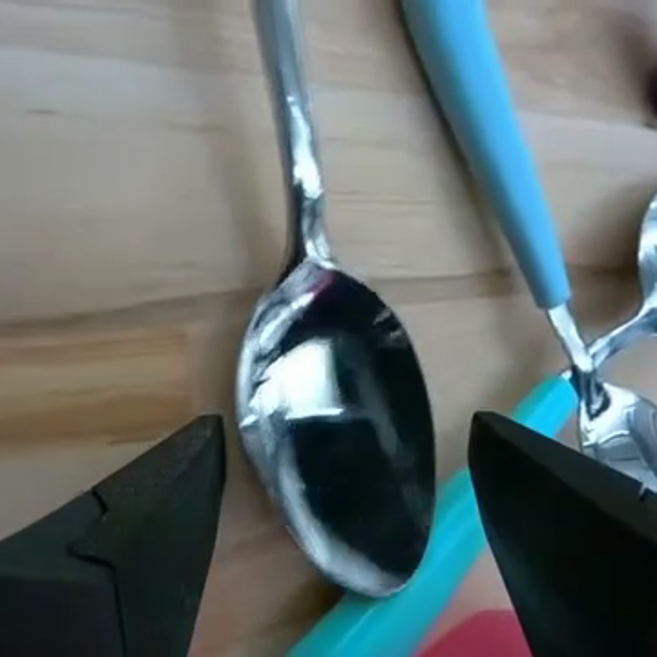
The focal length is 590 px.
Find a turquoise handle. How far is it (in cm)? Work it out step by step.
Pixel: (500, 165)
Endpoints: (463, 158), (522, 139)
Size in the image = √((522 - 463)² + (158 - 139)²) = 62 px
Real size ≈ 1.3 cm
Distance = focal length × real size / size in the image = 590 × 1.3 / 62 = 12.4 cm
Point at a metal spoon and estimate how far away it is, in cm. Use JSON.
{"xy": [334, 418], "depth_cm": 10.5}
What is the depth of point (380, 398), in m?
0.109
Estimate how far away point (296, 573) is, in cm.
12.1
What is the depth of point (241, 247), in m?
0.108
